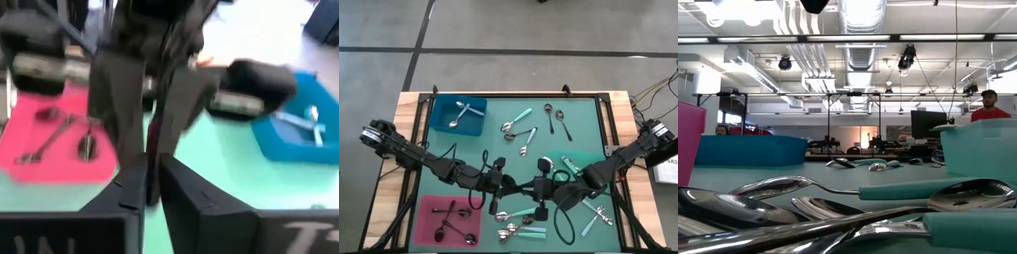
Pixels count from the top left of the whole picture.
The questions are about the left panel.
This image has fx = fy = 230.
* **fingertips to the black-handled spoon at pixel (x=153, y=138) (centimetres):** 2
